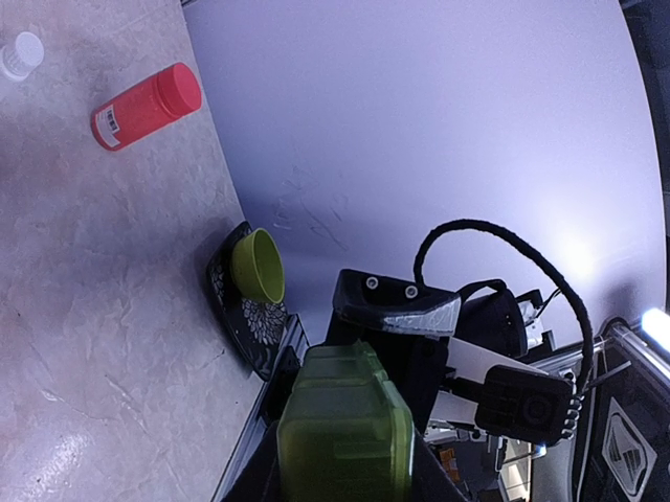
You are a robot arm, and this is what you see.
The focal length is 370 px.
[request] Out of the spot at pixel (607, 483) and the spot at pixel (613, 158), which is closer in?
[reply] the spot at pixel (613, 158)
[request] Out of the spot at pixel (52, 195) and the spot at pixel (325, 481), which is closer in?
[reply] the spot at pixel (325, 481)
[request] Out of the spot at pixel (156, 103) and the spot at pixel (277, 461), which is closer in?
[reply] the spot at pixel (277, 461)
